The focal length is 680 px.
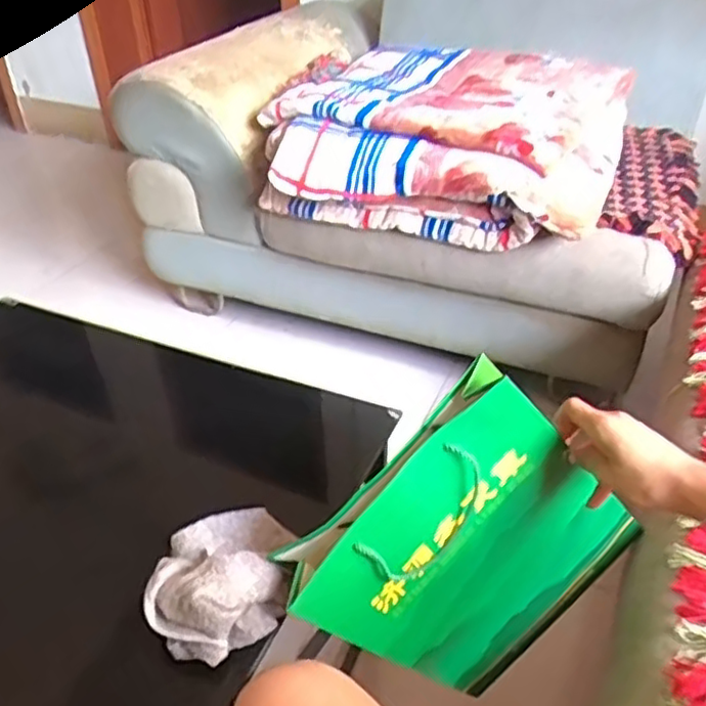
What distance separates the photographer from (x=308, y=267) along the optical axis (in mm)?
1529

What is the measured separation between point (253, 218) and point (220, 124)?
20.6 cm

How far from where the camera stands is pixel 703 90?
4.985 feet

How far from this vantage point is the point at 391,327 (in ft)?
5.226

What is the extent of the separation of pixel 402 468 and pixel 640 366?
1.011 meters

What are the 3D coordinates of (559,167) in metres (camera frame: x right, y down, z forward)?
(0.352, -0.317, 1.167)

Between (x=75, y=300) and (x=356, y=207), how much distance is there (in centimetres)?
111.4

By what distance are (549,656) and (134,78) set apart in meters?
1.404

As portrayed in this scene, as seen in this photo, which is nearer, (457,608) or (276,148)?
(457,608)

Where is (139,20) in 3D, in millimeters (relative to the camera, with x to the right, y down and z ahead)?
(-751, -1170, 2405)

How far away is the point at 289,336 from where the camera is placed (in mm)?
1765

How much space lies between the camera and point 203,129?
1377 millimetres

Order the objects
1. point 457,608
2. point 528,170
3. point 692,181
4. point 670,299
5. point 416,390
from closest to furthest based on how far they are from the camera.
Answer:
point 457,608
point 528,170
point 670,299
point 692,181
point 416,390

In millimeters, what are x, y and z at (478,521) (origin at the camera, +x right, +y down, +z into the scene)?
(124, 166, 673)

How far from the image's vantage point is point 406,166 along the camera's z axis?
3.980ft

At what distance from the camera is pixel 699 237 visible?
1.285m

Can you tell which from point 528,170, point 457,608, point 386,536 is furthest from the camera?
point 528,170

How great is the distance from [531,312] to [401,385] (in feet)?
1.478

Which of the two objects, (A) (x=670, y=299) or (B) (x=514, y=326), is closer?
(A) (x=670, y=299)

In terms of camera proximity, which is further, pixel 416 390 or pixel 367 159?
pixel 416 390

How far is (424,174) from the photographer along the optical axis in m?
1.197

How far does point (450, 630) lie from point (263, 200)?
0.944 meters

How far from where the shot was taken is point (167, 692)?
60.1cm
